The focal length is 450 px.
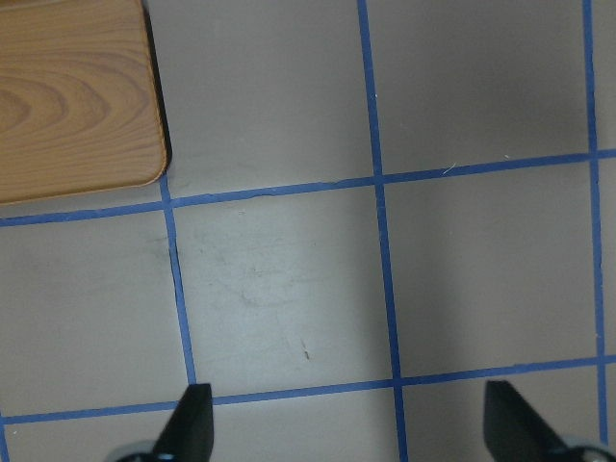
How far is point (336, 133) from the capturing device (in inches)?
19.51

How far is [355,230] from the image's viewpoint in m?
0.51

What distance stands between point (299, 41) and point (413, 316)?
13.14 inches

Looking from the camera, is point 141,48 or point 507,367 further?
point 507,367

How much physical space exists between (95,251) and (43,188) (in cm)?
9.0

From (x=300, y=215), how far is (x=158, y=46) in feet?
0.79

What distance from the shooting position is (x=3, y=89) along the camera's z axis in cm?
49.0

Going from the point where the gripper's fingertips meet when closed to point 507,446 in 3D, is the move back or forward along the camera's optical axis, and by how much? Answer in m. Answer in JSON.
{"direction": "back", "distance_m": 0.033}

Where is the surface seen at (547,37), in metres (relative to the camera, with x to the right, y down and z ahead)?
(0.256, -0.210, 0.483)

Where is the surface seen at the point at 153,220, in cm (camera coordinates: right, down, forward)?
(-18.1, -1.1, 50.7)

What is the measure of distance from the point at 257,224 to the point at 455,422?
0.33 metres

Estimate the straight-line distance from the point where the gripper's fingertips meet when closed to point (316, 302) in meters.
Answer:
0.36

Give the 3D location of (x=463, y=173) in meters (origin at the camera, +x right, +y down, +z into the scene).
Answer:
(0.170, -0.063, 0.499)

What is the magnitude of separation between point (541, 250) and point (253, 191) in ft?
1.10

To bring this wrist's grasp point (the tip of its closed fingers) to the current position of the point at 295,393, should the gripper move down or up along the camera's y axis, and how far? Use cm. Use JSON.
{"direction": "down", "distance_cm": 13.5}

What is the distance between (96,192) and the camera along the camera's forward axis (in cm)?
50.3

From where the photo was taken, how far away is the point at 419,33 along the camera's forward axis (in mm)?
483

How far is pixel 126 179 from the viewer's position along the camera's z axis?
19.59 inches

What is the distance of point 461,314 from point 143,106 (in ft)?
1.41

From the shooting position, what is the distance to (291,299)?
51.6cm

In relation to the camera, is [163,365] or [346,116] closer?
[346,116]

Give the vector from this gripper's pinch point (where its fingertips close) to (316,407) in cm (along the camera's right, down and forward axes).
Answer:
(-0.7, 15.3, 36.9)

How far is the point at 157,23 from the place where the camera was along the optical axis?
19.05 inches

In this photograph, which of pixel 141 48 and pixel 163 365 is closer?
pixel 141 48

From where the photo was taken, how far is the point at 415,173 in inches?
19.68
